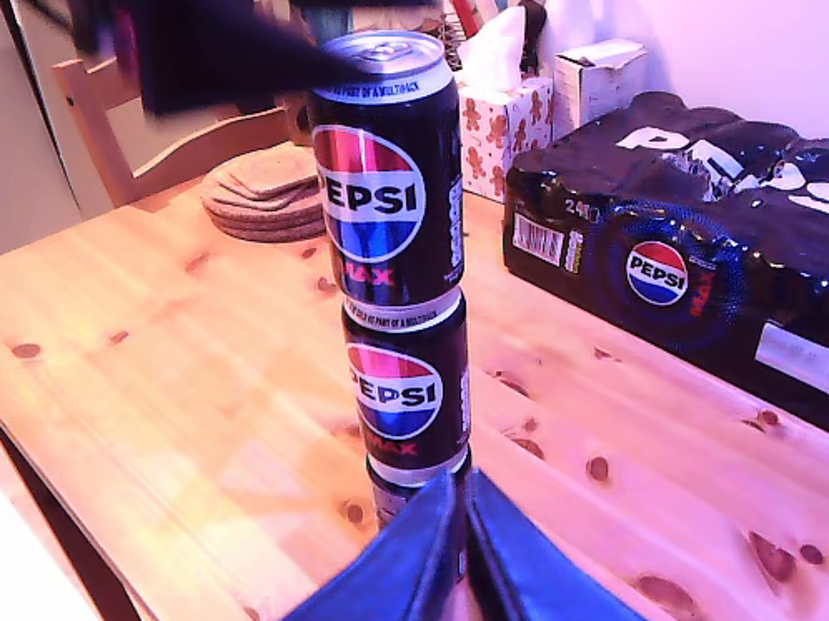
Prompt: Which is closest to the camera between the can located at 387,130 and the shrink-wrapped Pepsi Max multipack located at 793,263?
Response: can

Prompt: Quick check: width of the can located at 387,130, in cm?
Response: 5.9

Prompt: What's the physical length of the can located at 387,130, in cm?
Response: 11.5

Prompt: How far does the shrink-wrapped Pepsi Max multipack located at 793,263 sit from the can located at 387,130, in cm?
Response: 39.2

